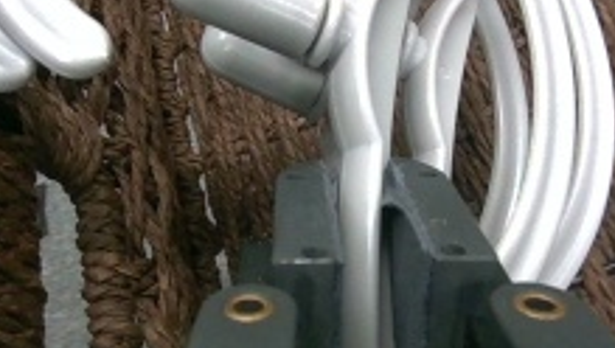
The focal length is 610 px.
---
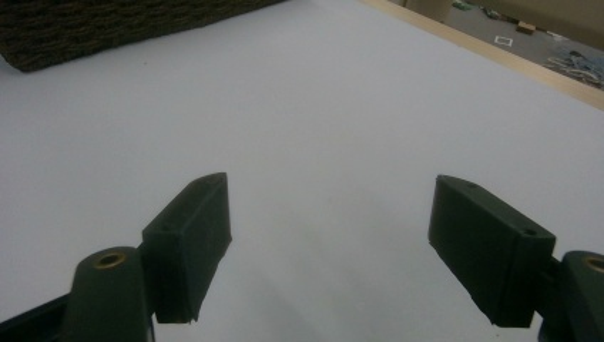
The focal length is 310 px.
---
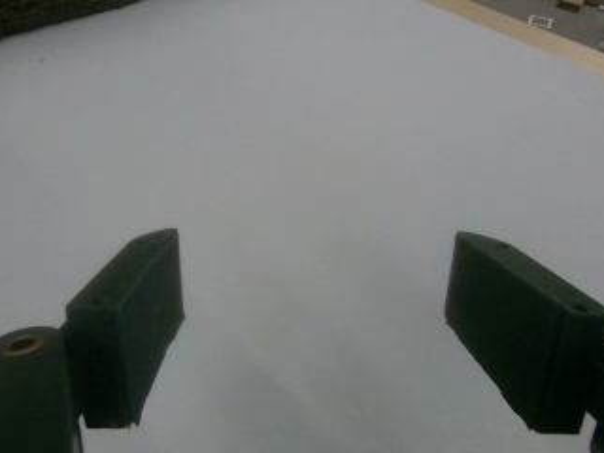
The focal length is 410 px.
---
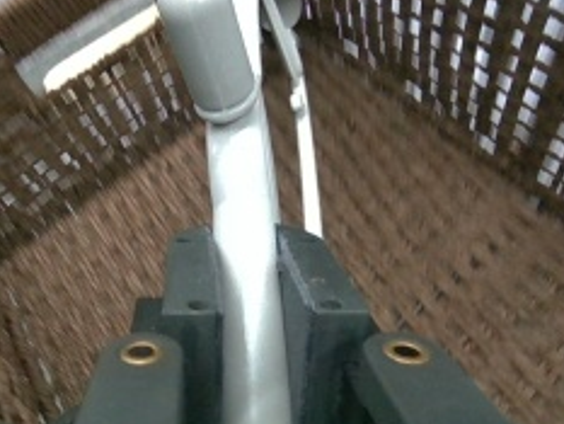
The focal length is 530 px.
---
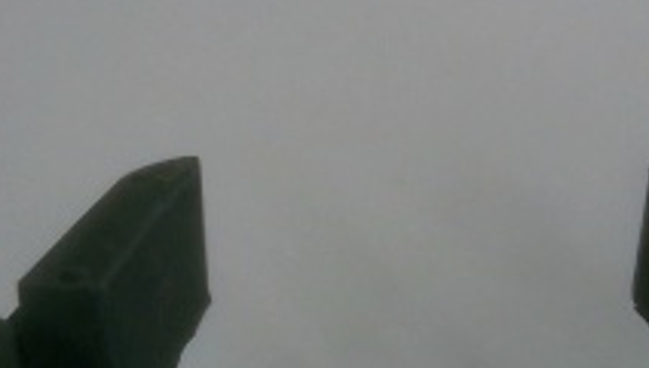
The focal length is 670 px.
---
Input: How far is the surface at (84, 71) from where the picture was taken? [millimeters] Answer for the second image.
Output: 299 mm
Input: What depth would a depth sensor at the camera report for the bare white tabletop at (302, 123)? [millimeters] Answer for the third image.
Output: 274 mm
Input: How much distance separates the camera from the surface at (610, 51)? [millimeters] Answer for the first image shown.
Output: 190 mm
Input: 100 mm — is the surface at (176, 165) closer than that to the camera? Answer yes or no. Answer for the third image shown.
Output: no
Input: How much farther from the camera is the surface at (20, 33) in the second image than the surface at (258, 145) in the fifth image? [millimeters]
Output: 49 mm
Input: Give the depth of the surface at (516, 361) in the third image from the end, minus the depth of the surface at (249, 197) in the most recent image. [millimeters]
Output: -130 mm
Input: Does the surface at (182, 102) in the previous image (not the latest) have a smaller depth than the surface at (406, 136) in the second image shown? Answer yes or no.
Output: no
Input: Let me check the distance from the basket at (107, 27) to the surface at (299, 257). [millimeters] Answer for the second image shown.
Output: 304 mm
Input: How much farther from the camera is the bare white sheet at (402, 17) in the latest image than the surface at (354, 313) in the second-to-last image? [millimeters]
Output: 185 mm
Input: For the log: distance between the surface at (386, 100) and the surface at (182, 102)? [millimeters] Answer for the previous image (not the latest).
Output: 118 mm
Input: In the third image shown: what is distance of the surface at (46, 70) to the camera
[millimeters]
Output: 283 mm
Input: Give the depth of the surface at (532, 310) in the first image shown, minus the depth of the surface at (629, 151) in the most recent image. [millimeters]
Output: -153 mm
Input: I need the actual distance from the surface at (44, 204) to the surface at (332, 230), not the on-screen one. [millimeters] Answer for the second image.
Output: 191 mm
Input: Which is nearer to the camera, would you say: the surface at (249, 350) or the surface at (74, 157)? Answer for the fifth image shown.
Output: the surface at (249, 350)
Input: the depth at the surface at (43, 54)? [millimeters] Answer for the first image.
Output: 93 mm
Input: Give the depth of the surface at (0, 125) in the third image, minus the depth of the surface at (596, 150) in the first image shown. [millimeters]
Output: 131 mm
